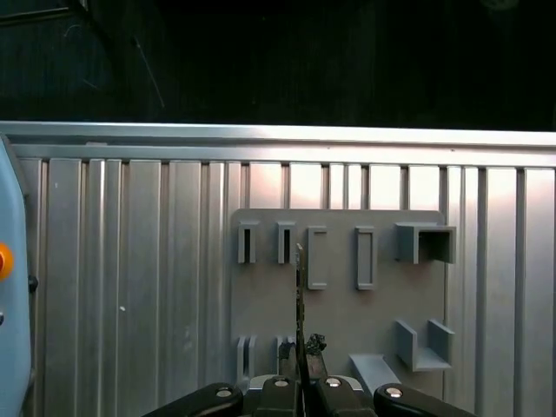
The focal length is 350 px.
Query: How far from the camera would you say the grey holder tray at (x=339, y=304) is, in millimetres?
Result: It's 333 millimetres away.
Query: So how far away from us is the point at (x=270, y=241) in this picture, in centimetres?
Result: I'd estimate 33.3 centimetres.
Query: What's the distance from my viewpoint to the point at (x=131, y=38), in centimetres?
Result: Close to 112.9 centimetres.
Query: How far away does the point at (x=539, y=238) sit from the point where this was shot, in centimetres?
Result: Depth: 34.4 centimetres.
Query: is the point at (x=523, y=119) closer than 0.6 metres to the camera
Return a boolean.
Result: false
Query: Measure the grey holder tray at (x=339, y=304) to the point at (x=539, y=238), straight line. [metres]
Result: They're about 0.215 metres apart.
